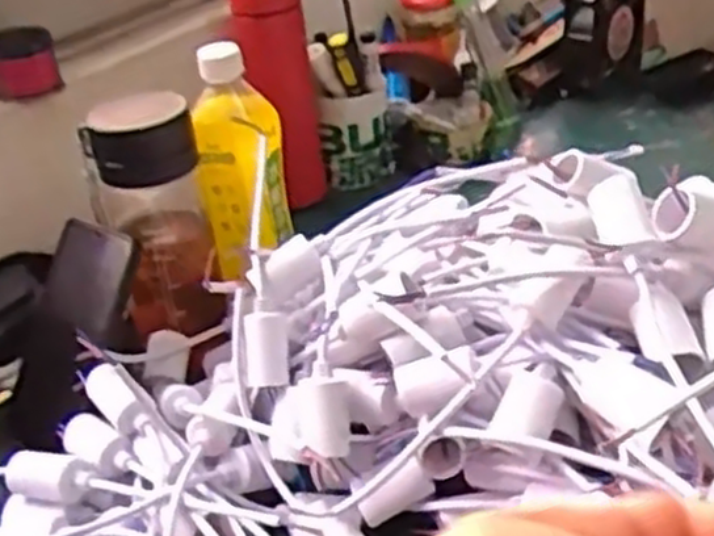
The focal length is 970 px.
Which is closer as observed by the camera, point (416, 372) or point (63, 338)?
point (416, 372)

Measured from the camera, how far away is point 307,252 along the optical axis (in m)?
0.606

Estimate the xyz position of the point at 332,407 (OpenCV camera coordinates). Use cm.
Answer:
(-1.4, 8.0, 55.5)

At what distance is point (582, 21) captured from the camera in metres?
1.069

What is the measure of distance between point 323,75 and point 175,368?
1.147ft

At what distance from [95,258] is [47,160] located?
168 millimetres

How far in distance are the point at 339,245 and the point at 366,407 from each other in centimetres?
11.3

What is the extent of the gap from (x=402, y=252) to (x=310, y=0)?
0.473 m

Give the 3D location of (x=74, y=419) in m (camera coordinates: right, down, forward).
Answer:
(-0.184, 0.098, 0.628)

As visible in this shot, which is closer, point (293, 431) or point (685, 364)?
point (685, 364)

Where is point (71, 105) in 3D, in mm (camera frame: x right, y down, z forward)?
(-230, -131, 781)

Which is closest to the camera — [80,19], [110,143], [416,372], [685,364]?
[685,364]

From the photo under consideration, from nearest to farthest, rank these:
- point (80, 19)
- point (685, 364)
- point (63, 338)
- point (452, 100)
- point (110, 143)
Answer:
point (685, 364) → point (110, 143) → point (63, 338) → point (80, 19) → point (452, 100)

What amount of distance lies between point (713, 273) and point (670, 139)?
0.522 meters

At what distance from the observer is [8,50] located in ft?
2.452

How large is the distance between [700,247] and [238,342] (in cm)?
27.0

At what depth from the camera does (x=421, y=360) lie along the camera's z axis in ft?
1.752

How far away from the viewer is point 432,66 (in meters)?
1.012

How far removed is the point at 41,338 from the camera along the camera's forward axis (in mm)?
719

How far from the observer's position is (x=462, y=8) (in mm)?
1053

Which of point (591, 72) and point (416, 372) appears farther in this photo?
point (591, 72)

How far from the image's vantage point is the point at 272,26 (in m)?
0.863

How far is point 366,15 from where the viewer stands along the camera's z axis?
3.411ft
